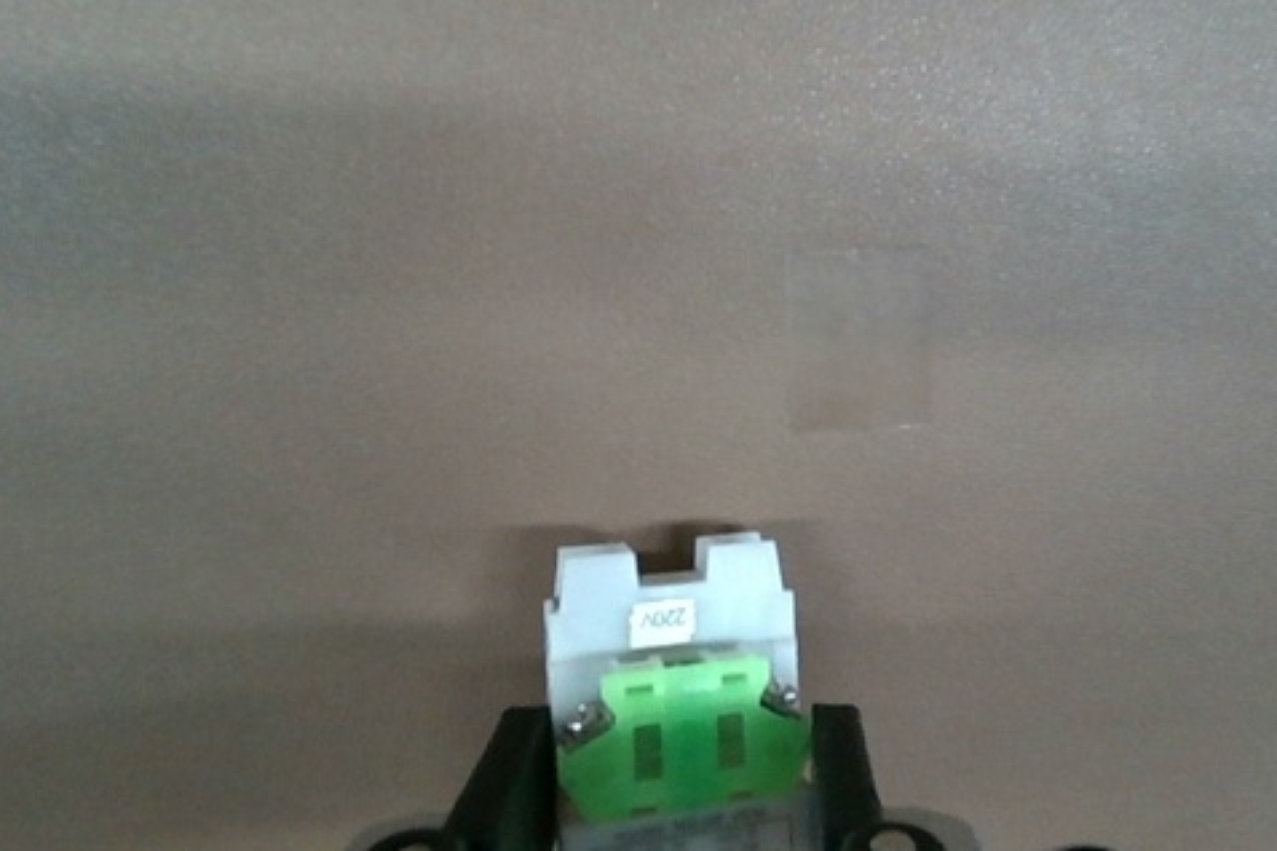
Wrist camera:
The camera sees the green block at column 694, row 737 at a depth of 6.1 in.
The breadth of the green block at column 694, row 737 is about 0.9 in.
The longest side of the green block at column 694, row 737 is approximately 1.4 in.
